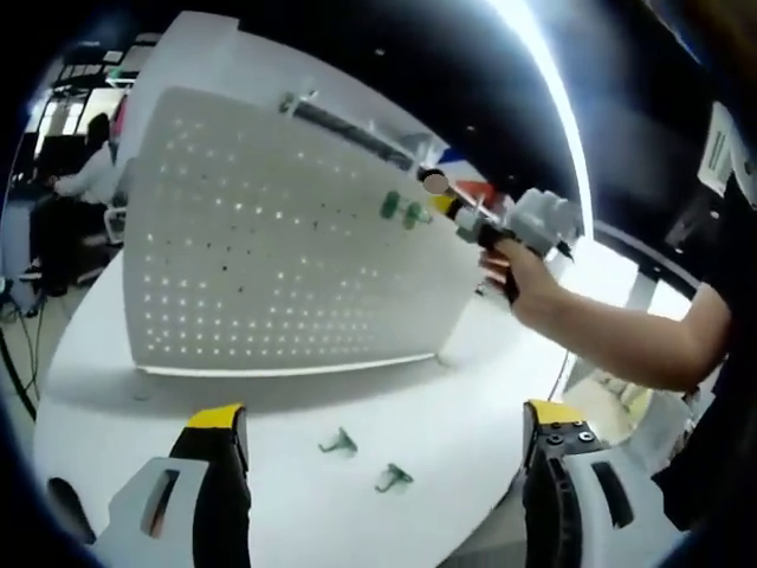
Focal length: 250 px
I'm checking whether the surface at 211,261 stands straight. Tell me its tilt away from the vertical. 0°.
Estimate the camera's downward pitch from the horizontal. 15°.
